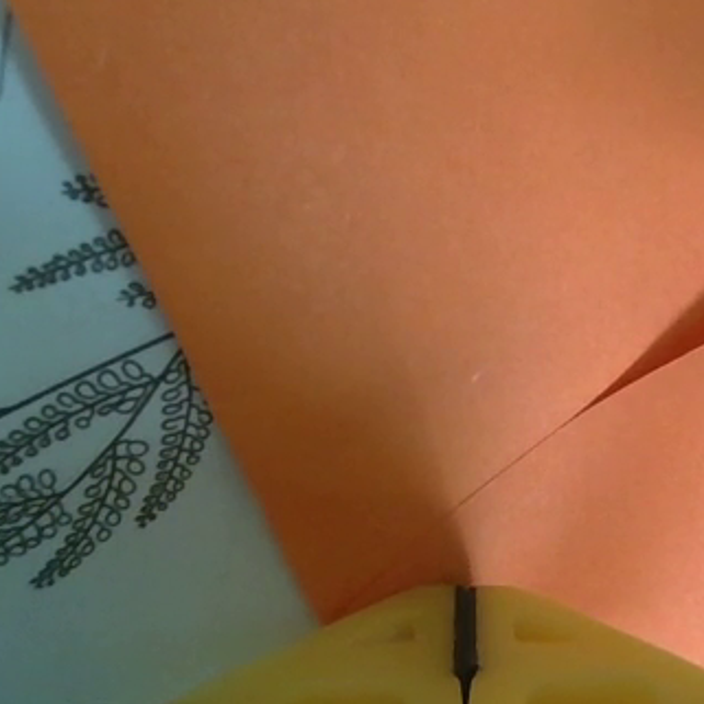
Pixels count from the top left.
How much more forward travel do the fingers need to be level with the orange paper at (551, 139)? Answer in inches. Looks like 0.4 inches.
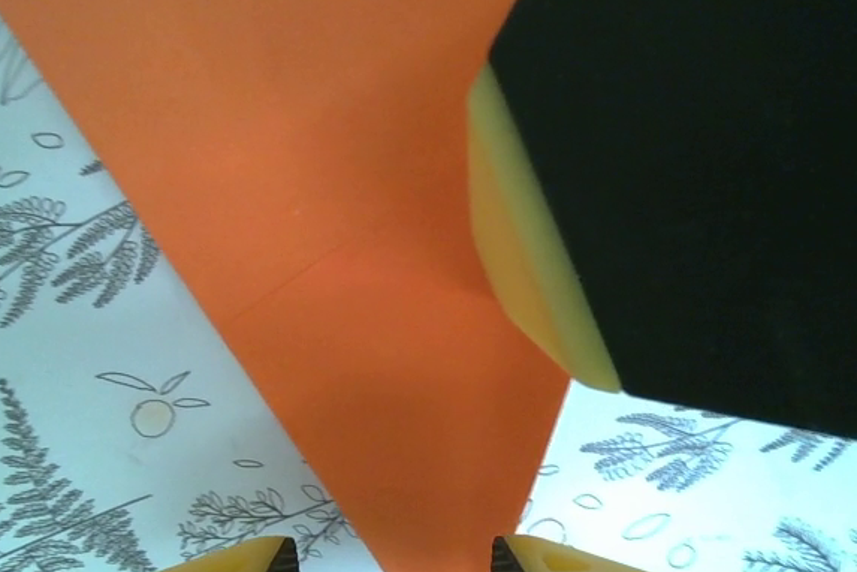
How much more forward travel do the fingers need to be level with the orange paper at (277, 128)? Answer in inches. Looks like 2.1 inches.
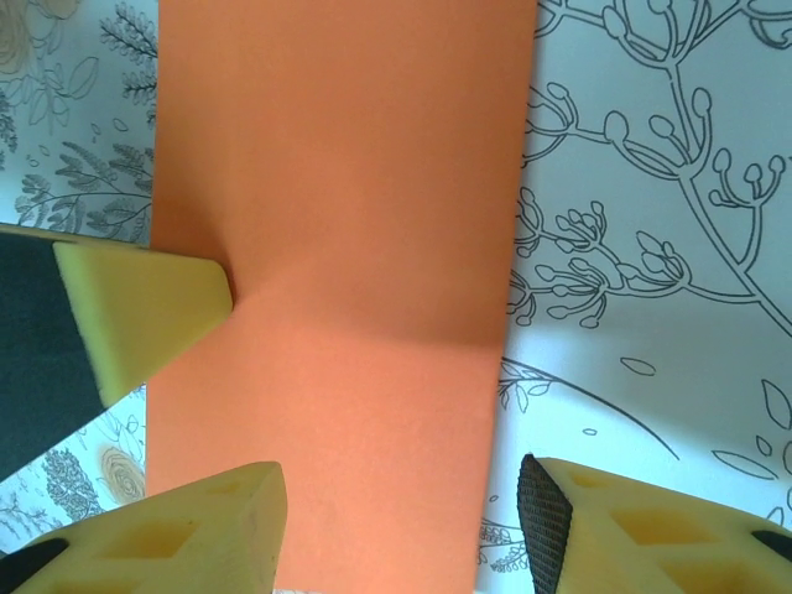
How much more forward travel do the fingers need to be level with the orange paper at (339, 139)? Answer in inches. Looks like 2.0 inches.
